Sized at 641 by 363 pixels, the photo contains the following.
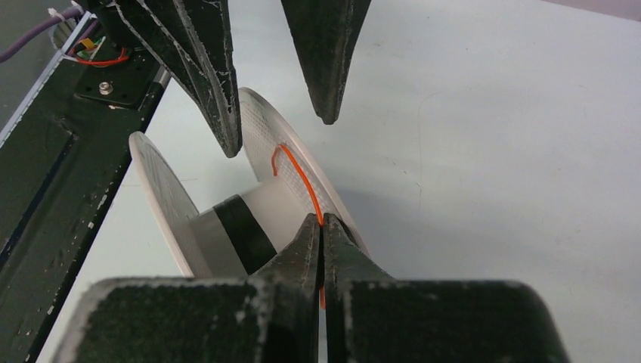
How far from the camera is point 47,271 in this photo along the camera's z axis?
287 mm

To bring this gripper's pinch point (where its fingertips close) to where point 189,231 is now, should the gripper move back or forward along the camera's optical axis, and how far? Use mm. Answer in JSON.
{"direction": "forward", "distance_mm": 19}

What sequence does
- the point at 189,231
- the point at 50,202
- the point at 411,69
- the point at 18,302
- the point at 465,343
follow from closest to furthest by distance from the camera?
1. the point at 465,343
2. the point at 189,231
3. the point at 18,302
4. the point at 50,202
5. the point at 411,69

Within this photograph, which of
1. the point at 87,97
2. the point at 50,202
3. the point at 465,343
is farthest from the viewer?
the point at 87,97

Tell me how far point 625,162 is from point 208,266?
1.649ft

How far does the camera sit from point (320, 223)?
0.431 ft

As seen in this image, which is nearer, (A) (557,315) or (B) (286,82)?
(A) (557,315)

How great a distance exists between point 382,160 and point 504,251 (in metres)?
0.160

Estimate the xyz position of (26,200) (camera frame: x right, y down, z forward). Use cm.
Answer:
(-28.4, 1.7, 30.7)

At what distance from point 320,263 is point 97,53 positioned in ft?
1.374

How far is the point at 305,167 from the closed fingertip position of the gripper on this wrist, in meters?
0.025

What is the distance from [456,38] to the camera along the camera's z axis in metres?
0.460

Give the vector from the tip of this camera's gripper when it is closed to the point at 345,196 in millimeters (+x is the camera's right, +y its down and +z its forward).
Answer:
(25, -3, 198)

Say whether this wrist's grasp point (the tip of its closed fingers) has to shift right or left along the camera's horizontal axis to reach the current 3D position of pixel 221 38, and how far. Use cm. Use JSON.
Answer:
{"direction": "left", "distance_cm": 3.6}

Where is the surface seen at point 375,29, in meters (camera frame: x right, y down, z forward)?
(0.072, -0.214, 0.450)

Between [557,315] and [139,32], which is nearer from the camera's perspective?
[139,32]

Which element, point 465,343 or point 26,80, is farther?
point 26,80

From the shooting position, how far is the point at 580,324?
318mm

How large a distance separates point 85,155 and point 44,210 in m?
0.064

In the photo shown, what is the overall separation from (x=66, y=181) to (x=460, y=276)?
1.332 feet

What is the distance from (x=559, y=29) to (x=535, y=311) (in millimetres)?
620

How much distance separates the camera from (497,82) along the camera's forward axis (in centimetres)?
43.5

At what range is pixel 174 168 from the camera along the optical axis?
1.117ft

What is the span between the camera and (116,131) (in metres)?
0.348

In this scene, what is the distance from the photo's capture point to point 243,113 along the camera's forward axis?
189 mm

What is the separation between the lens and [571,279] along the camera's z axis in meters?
0.336

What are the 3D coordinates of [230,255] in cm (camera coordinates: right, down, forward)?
(-5.1, 3.9, 17.7)
